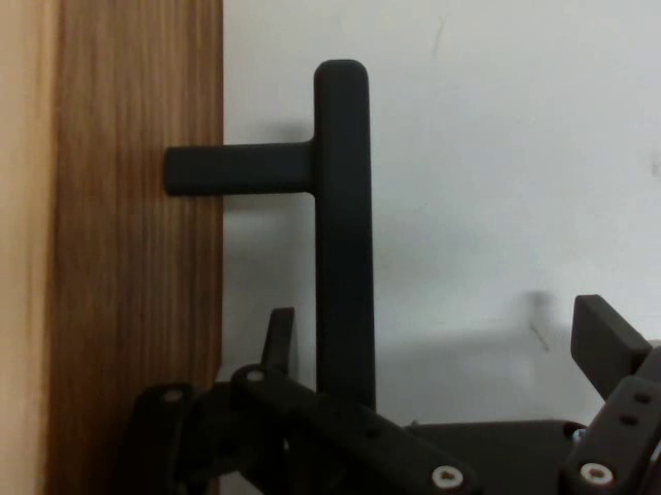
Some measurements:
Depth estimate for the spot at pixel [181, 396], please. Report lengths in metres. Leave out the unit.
0.128
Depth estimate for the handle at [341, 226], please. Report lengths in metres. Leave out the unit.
0.161
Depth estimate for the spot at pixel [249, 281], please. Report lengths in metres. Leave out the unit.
0.227
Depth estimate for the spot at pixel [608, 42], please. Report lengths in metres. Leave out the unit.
0.218
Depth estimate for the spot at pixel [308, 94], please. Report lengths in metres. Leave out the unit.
0.232
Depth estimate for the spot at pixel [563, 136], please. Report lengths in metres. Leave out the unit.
0.217
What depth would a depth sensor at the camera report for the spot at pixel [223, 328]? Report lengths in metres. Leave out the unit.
0.226
